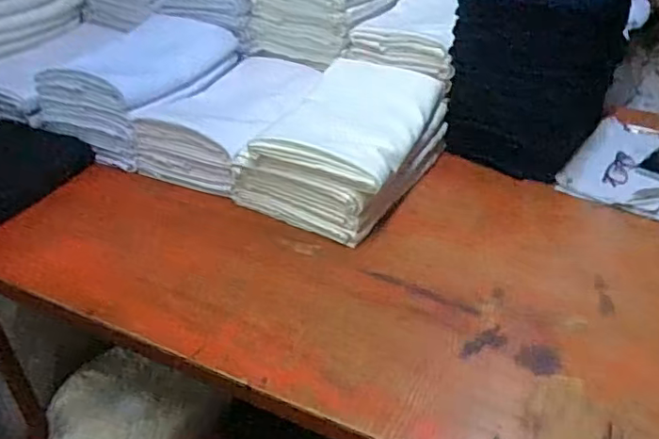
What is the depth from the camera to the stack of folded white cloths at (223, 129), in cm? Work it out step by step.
Edges: (138, 171), (321, 73)
Real span across the view ≈ 45.2 cm
Span in the image = √((321 − 138)² + (171 − 73)²) = 208 px
Focal length ≈ 580 px
Distance = focal length × real span / span in the image = 580 × 45.2 / 208 = 126.0 cm
